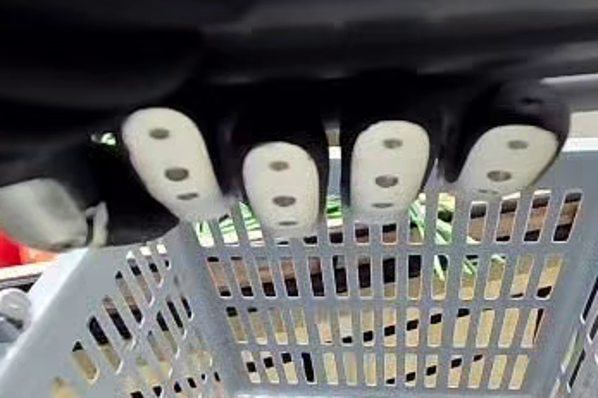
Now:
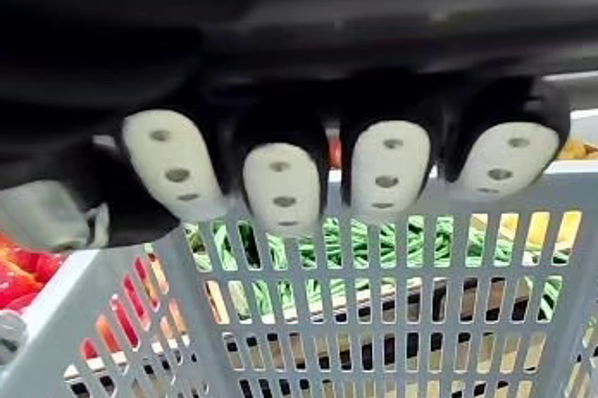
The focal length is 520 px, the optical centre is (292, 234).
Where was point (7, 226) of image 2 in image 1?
on the gripper
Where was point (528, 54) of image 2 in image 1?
on the gripper
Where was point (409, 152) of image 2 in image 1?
on the gripper
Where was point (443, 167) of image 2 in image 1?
on the gripper
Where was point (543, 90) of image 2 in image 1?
on the gripper
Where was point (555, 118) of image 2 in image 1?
on the gripper
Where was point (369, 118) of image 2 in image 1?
on the gripper
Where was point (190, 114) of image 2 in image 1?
on the gripper
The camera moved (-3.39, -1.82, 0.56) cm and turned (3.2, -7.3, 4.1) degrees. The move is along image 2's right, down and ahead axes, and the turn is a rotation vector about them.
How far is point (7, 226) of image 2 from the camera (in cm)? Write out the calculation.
In image 1: it moves with the camera, so can't triangulate
Depth ~ 8.5 cm
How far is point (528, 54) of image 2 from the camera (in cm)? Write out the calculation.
In image 1: it moves with the camera, so can't triangulate
Depth ~ 6.7 cm
